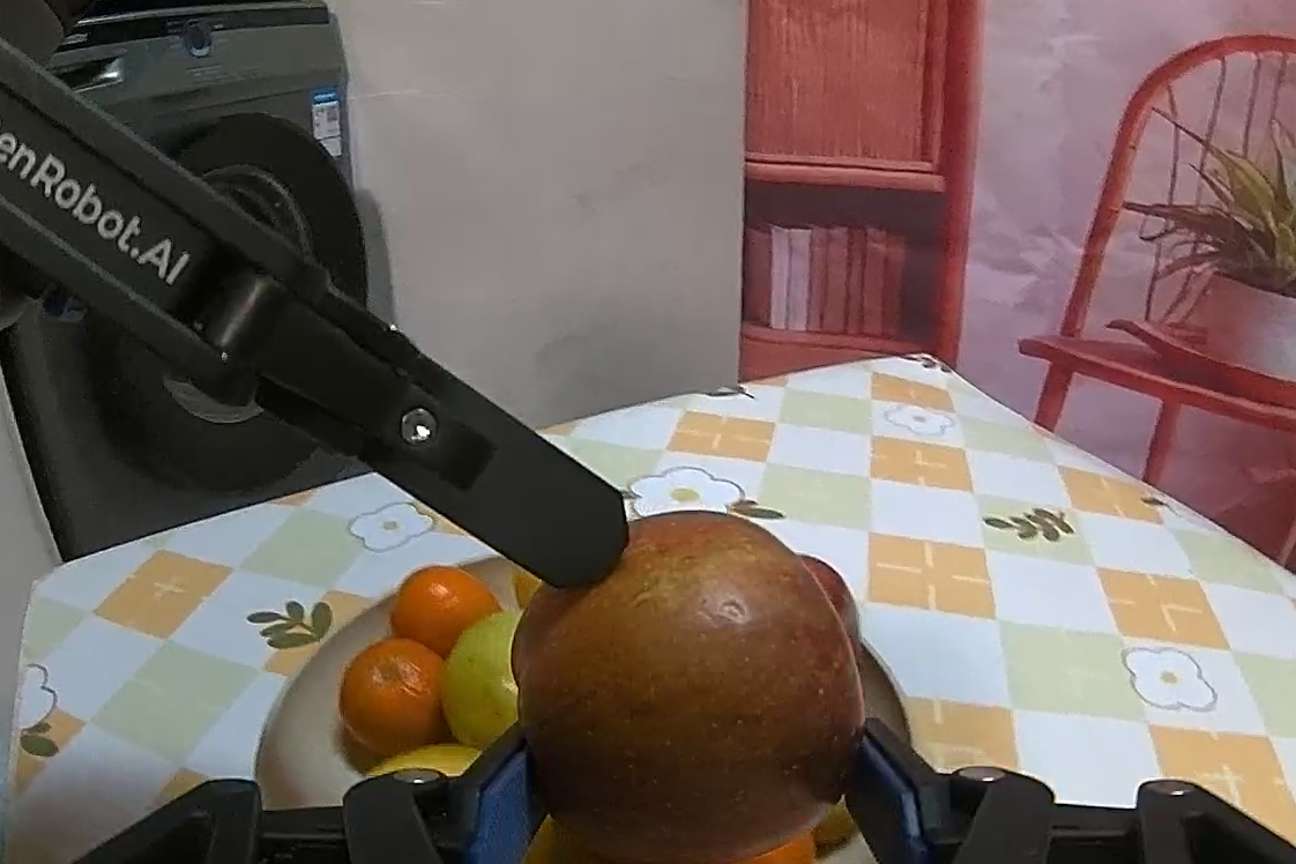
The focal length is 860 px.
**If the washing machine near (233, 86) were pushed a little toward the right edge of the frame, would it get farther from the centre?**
no

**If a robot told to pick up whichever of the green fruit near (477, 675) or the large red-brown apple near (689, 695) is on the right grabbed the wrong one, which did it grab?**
the green fruit

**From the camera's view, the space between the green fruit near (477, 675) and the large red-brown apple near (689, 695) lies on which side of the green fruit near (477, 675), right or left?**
right

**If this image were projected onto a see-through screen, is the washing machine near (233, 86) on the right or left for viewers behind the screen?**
right

